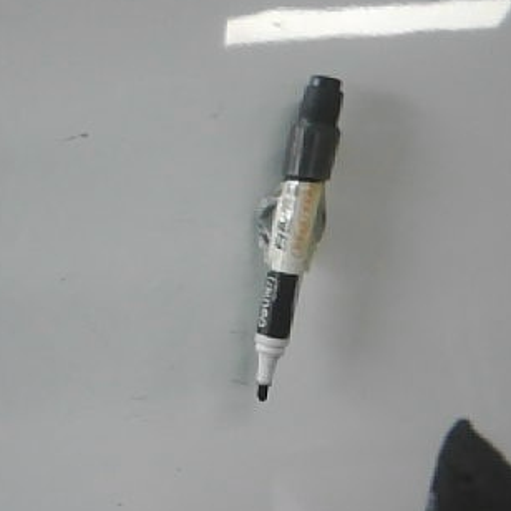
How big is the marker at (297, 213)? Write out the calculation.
Physical span ≈ 13.6 cm
Edge pixels: (260, 400), (326, 76)
Span in the image = √((326 − 260)² + (400 − 76)²) = 331 px
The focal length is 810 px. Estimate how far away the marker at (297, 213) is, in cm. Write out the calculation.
Distance = focal length × physical span ÷ span in the image = 810 × 13.6 ÷ 331 = 33.3 cm
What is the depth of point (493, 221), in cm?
36.1
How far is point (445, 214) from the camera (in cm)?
36.0
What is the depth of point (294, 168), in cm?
32.8
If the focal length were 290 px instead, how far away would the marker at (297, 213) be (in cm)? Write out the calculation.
Distance = focal length × physical span ÷ span in the image = 290 × 13.6 ÷ 331 = 11.9 cm
